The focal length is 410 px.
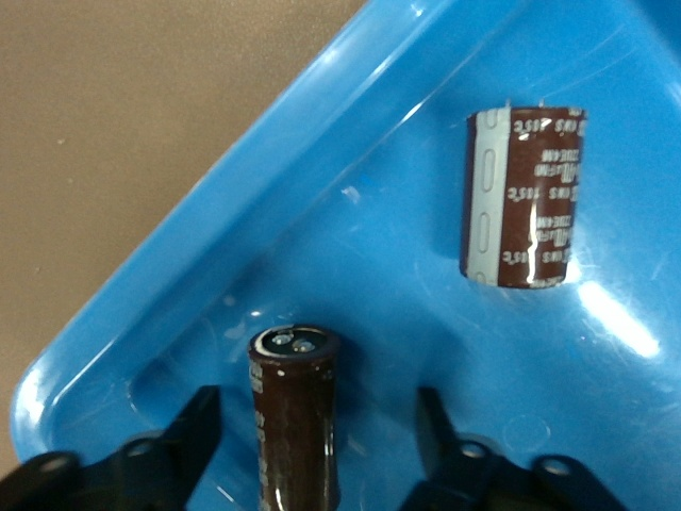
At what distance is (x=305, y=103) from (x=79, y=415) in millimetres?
127

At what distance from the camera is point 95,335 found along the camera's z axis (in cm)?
12.1

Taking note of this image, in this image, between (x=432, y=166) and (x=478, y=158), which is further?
(x=432, y=166)

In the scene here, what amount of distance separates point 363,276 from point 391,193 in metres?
0.029

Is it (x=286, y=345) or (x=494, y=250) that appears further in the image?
(x=286, y=345)

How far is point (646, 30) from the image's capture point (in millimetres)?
117

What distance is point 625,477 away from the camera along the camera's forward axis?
0.149 meters

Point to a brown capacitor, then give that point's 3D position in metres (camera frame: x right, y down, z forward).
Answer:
(295, 416), at (-0.015, 0.047, 0.123)

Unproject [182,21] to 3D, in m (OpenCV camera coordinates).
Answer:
(-0.051, -0.075, 0.130)

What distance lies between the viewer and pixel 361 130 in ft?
0.399

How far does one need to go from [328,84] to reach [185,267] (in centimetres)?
6.2

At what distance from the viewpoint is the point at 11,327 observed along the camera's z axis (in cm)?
16.1

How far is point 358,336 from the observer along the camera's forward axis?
14.6 centimetres

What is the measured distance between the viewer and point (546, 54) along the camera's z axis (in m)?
0.120

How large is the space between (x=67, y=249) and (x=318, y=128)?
0.111 m

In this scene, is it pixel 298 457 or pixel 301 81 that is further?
pixel 298 457

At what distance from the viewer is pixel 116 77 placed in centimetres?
13.5

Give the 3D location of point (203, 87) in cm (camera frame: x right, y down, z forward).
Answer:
(-4.6, -5.6, 13.4)
